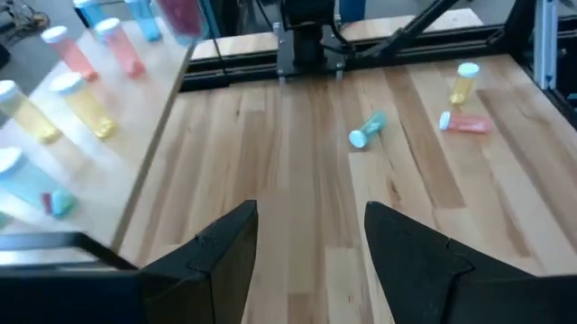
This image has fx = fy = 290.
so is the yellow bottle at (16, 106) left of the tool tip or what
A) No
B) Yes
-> B)
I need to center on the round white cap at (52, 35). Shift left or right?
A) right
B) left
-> B)
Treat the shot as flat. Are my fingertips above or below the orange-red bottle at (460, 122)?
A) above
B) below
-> B)
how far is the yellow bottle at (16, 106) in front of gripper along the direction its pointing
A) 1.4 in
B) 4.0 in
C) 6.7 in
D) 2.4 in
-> C)
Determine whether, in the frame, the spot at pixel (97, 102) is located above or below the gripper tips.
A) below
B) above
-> B)
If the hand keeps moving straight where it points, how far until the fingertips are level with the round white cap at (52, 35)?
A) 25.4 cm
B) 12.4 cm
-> A)
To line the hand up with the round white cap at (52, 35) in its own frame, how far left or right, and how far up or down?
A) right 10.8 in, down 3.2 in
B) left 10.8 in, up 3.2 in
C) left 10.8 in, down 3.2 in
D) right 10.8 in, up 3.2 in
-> B)
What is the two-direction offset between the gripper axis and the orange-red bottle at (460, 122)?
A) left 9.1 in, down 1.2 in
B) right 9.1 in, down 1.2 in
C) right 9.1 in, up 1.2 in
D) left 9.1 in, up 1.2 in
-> B)
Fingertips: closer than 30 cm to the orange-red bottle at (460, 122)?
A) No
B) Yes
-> A)
